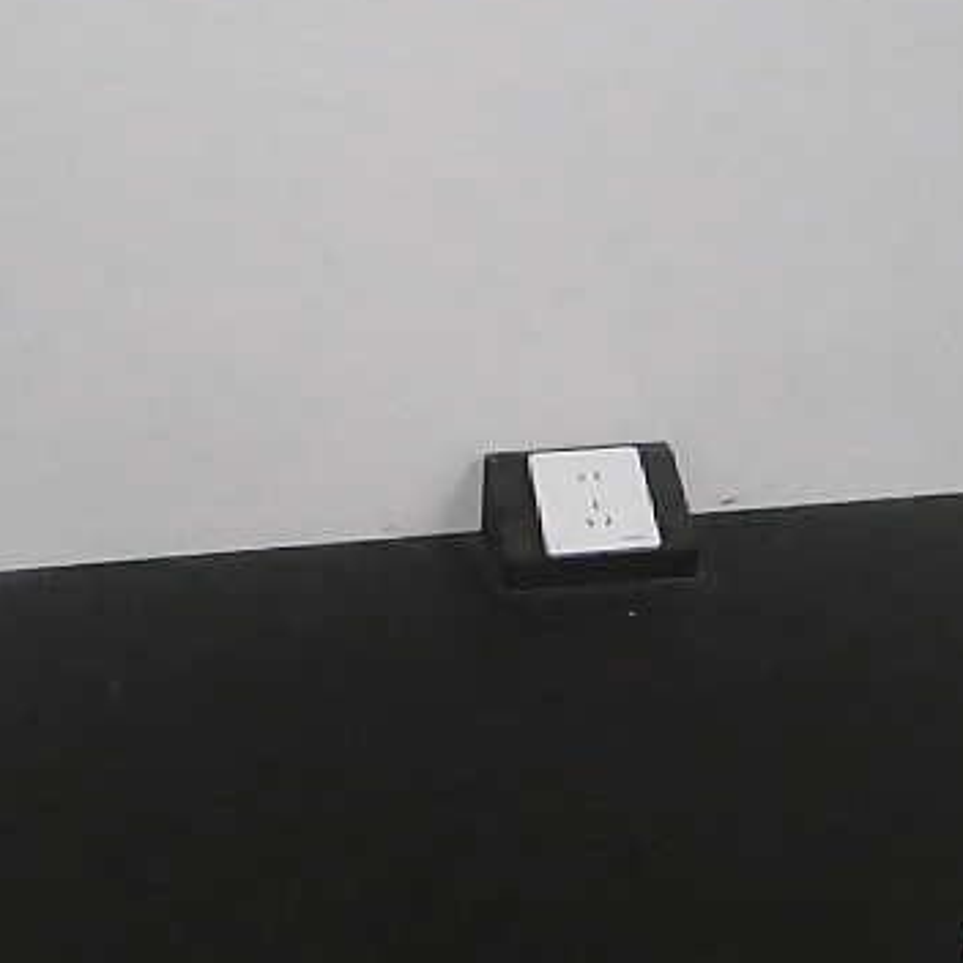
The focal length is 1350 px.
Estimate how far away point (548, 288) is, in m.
0.982
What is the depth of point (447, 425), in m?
1.015
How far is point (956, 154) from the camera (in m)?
0.997
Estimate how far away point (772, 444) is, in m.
1.064
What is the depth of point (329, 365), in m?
0.981
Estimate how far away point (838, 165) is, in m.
0.979
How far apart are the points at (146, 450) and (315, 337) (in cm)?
14.9
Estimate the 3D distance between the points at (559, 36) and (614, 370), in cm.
25.0
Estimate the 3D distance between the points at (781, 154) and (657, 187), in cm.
9.4
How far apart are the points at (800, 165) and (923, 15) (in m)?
0.131
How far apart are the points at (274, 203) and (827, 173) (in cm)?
40.0
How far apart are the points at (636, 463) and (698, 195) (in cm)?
20.3
